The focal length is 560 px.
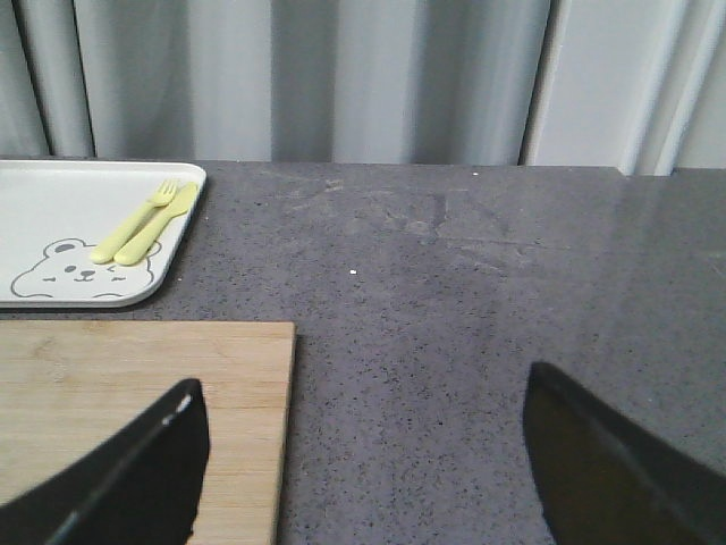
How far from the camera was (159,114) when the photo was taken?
708mm

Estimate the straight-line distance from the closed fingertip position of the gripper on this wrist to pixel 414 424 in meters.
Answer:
0.264

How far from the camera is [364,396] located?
15.17 inches

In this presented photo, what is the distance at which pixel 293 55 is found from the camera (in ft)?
2.155

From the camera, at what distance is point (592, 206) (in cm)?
63.5

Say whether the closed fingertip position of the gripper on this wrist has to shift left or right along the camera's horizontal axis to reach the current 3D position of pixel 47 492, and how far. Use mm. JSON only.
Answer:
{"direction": "left", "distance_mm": 45}

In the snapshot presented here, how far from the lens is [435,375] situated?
405 mm

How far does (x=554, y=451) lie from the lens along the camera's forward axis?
0.101 m

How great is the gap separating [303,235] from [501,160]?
30.9 cm

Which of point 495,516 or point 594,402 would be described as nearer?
point 594,402

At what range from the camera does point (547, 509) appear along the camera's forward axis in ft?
0.350

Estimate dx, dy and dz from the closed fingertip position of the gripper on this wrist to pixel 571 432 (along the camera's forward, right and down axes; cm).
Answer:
(-2.3, 3.2, -0.3)

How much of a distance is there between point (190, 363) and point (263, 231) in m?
0.207

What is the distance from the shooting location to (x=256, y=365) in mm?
384

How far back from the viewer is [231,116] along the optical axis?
701mm

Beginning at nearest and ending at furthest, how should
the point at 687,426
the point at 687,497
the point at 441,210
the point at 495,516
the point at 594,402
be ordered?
the point at 687,497 → the point at 594,402 → the point at 495,516 → the point at 687,426 → the point at 441,210

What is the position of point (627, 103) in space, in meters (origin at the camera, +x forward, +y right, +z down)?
(0.675, 0.322, -0.186)

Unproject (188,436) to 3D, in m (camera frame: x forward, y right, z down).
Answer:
(0.104, -0.031, 0.033)

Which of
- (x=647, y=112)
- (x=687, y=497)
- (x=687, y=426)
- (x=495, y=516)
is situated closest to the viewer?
(x=687, y=497)

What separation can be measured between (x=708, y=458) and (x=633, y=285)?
0.617ft

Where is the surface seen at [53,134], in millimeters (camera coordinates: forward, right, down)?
(695, -377, -154)

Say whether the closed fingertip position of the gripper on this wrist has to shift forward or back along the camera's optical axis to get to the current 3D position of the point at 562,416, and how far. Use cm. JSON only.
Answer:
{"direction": "back", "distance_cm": 2.0}

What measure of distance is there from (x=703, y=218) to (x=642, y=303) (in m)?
0.207

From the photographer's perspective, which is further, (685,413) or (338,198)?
(338,198)

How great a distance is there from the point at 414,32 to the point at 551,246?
0.947 ft

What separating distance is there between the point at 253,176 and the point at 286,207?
0.282 ft

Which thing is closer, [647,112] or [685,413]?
[685,413]
